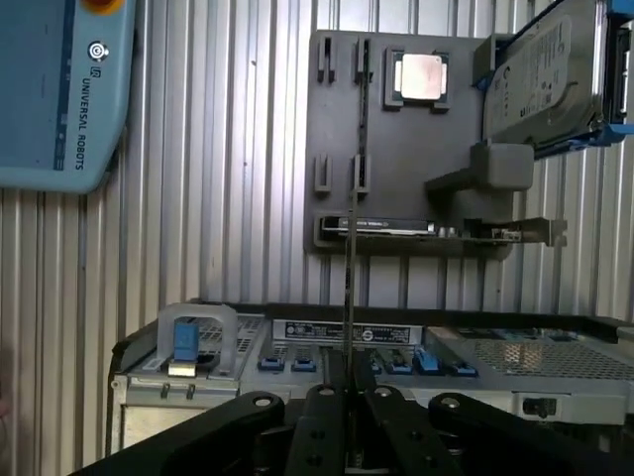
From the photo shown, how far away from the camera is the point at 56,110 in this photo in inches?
13.21

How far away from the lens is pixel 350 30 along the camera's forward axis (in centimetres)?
38.3

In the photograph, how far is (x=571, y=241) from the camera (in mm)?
399

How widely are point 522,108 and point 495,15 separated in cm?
14.5

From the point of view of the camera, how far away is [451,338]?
0.333 meters

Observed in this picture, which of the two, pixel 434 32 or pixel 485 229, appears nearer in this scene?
pixel 485 229

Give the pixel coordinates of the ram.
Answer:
[350, 289]

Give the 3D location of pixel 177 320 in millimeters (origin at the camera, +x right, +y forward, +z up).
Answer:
(-87, 243, -49)

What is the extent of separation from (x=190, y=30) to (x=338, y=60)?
5.83 inches

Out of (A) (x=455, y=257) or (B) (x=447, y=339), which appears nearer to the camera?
(B) (x=447, y=339)

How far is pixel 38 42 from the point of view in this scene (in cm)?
33.4

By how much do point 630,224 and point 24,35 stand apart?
60.6 centimetres

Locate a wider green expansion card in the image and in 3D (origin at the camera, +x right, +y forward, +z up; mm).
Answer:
(436, 230), at (97, 316, 10)

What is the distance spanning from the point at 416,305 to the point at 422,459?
0.330m

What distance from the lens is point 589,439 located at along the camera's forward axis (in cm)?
38.0

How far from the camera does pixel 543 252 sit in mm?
398

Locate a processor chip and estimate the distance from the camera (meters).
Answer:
[422,77], 0.366 meters

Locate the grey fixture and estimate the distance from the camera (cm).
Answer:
(397,158), 38.0 cm

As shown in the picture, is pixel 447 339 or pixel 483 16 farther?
pixel 483 16

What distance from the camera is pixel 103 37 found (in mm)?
332

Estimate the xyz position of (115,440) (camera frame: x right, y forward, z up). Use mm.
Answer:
(-114, 219, -113)
